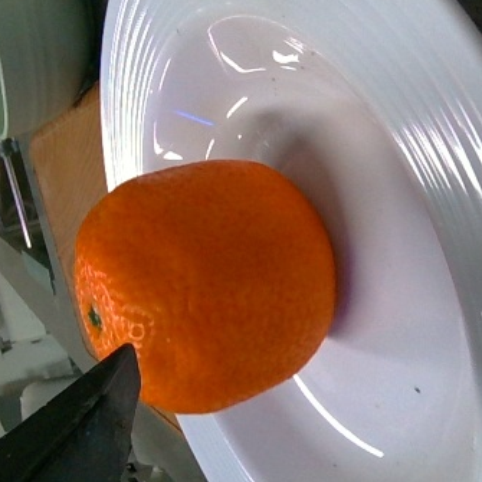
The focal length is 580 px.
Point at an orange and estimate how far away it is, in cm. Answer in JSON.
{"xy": [205, 259], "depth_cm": 14.2}
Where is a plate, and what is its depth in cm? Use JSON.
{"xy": [448, 432], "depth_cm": 14.6}
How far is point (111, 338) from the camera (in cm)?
14.2
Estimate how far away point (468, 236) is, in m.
0.090
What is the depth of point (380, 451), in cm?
17.3
